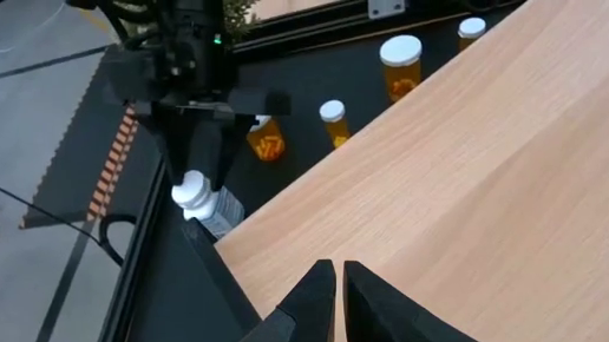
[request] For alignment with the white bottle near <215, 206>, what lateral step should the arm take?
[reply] Left: 9.9 cm
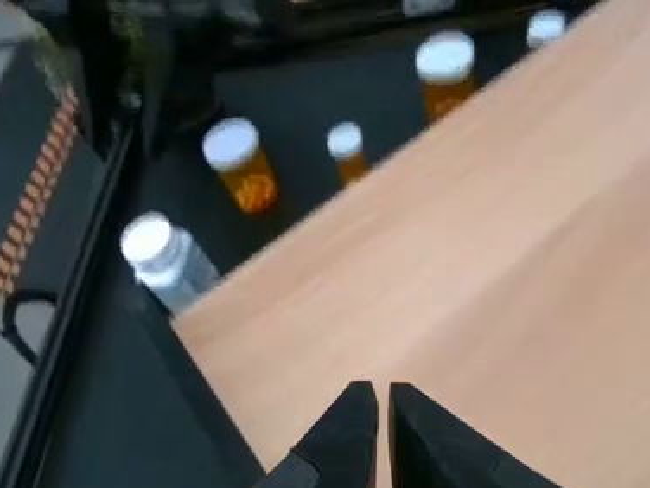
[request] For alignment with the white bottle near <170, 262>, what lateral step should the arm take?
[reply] Left: 12.2 cm
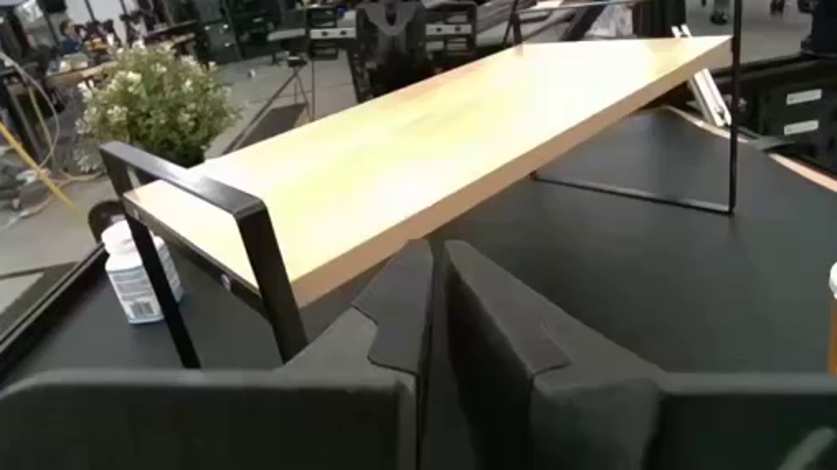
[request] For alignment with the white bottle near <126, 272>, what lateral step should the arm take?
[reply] Left: 22.8 cm
